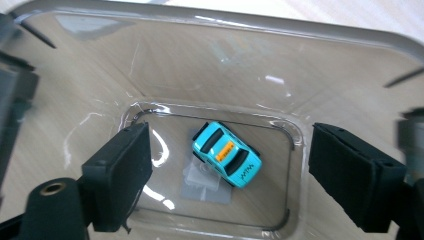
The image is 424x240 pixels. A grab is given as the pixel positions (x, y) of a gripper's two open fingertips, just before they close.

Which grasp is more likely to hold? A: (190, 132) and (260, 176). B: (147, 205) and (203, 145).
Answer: A

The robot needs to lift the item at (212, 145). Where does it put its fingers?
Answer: [[206, 177], [242, 130]]

